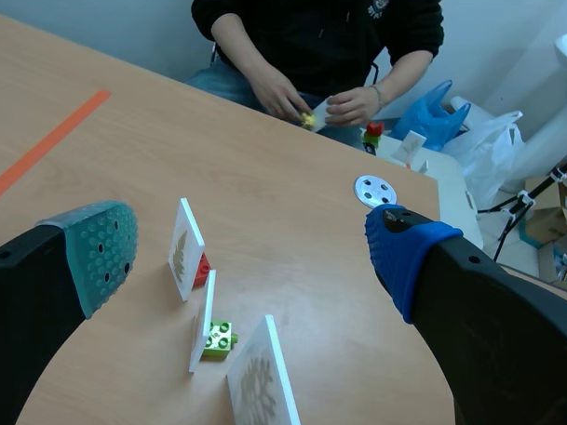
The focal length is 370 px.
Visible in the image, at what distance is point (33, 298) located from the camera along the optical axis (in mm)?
86

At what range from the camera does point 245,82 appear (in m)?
0.98

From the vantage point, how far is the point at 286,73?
0.93 metres

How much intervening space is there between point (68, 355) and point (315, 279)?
0.940 feet

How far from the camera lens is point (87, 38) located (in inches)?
43.22

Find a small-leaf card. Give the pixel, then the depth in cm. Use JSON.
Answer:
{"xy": [202, 333], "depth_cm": 32.4}

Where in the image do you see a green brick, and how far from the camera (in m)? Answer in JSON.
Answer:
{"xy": [220, 338], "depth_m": 0.381}

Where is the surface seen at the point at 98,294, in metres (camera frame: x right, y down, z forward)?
(-0.057, 0.025, 0.112)

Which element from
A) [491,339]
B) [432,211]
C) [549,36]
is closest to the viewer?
[491,339]

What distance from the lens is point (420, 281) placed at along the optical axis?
0.332 feet

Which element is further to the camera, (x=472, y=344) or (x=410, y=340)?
(x=410, y=340)

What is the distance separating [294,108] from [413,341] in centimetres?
53.1

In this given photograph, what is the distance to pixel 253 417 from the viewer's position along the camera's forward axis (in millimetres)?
295

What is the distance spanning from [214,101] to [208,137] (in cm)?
10.2

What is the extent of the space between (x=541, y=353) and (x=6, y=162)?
1.877ft

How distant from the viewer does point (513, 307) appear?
0.07 meters

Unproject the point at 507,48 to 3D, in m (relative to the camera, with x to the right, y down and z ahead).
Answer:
(1.290, -0.943, 2.046)

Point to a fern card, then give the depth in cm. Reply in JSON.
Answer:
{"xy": [184, 247], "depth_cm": 37.4}

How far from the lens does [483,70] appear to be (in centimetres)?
214.9

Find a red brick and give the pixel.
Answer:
(202, 269)

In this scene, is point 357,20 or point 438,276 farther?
point 357,20
